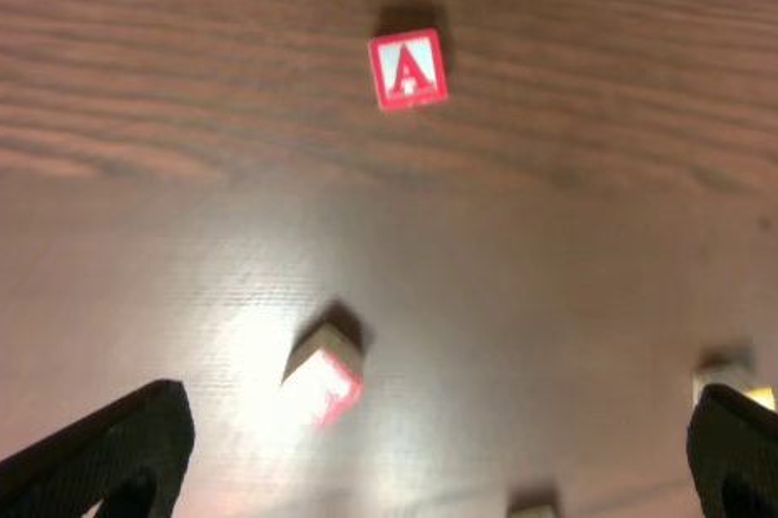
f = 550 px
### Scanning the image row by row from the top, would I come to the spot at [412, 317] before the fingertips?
Yes.

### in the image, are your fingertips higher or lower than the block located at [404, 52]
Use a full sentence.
In the image, the fingertips appear lower than the block located at [404, 52].

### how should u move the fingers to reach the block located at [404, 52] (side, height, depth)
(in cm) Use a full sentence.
The end effector reaches the block located at [404, 52] with its fingertips after moving 1.3 cm left, 3.3 cm up and 16.7 cm forward.

